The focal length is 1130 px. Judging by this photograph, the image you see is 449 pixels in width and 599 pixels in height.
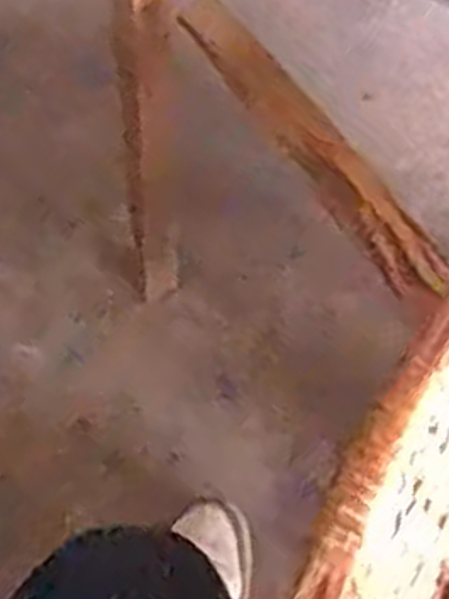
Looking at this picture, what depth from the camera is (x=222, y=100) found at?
3.837ft

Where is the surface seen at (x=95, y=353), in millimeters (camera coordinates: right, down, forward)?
(-135, 55, 1197)

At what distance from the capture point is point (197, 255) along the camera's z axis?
121.0cm

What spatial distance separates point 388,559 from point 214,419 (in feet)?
2.274

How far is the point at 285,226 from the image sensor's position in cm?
122.0

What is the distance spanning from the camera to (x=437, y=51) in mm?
1506

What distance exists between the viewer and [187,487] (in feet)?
3.916

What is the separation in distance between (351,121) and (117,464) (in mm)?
560

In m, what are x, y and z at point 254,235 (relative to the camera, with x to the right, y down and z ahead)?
(0.033, -0.070, 1.218)

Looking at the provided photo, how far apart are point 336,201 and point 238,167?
387 millimetres

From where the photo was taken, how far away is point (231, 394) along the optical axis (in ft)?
3.998

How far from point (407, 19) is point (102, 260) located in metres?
0.577

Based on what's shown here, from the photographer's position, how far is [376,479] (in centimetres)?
46.9

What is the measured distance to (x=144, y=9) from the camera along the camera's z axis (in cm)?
99.9

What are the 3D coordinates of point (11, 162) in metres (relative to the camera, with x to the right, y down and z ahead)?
(-0.262, -0.168, 1.369)

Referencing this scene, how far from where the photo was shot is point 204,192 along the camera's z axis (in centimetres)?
120.1

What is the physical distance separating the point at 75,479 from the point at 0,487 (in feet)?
0.248
